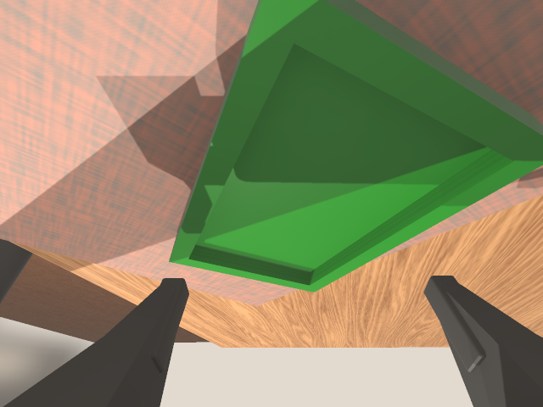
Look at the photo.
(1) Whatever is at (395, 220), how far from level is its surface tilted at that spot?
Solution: 89 deg
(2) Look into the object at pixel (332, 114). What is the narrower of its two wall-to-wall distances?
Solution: 7.4 cm
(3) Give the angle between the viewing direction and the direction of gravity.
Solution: 52 deg
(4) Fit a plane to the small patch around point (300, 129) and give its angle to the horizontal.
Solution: 0 deg
